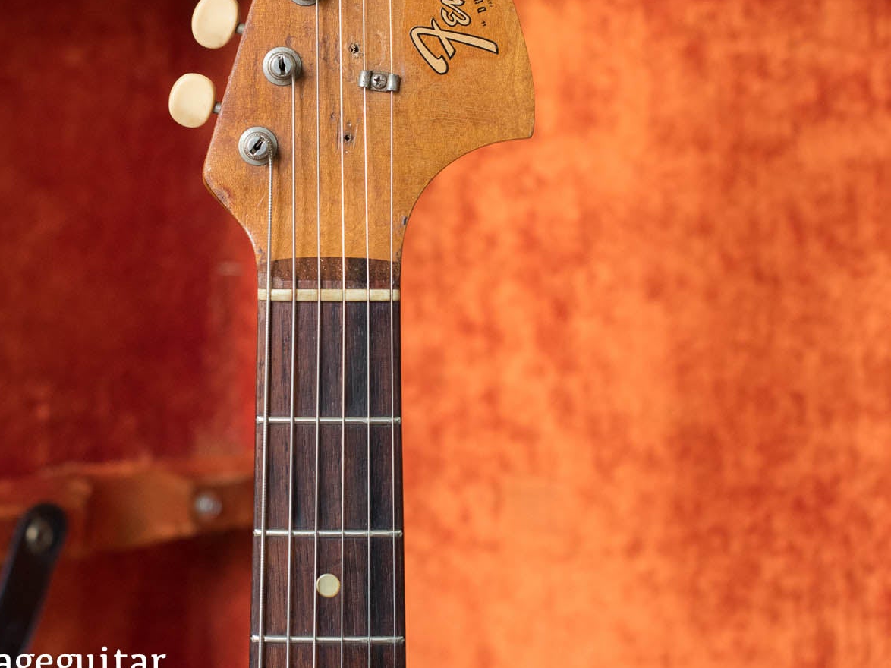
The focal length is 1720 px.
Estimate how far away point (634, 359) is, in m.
0.598
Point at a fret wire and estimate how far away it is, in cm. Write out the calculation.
Position in the image: (330, 638)
Opposite edges: (250, 637), (404, 639)
Size in the image = sqrt((404 - 250)^2 + (639 - 637)^2) = 154 px
True size: about 4.3 cm
Depth = focal length * true size / size in the image = 1720 * 4.3 / 154 = 48.0 cm
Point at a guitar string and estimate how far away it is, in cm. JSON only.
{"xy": [395, 409], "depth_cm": 49.0}
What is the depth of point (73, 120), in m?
0.621
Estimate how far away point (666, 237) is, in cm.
59.8
